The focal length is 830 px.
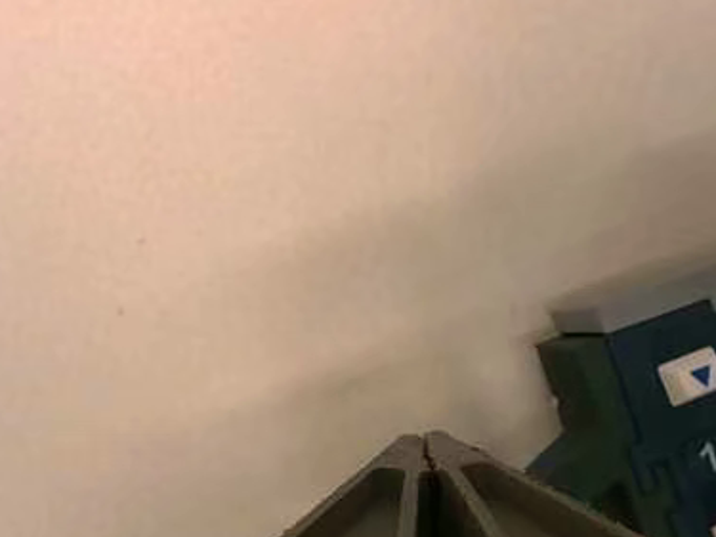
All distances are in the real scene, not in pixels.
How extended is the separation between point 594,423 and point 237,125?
0.648 feet

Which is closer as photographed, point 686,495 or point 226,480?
point 686,495

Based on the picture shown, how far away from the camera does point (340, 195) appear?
36.2 centimetres

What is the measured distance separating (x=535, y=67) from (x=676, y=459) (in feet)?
0.596

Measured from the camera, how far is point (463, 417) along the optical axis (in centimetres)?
35.3

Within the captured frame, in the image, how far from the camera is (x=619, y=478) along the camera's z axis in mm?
266

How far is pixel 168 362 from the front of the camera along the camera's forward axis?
35.9 cm

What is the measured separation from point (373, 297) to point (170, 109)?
121mm

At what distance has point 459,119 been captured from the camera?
1.192ft

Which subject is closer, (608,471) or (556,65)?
(608,471)

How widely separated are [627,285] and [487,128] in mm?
91

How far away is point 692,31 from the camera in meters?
0.363

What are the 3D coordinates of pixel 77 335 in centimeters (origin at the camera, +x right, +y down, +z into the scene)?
(-12.2, 3.0, 36.1)

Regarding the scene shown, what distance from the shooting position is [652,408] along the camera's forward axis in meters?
0.266

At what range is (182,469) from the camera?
0.354 meters

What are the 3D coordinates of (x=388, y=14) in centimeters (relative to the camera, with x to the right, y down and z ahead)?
(1.4, -11.1, 36.8)

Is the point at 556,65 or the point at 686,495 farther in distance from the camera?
the point at 556,65

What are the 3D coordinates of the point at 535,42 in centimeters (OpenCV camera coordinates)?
(7.8, -9.8, 36.5)

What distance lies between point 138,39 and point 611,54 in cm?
20.7

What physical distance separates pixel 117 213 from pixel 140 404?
0.276 ft

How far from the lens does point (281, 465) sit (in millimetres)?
353
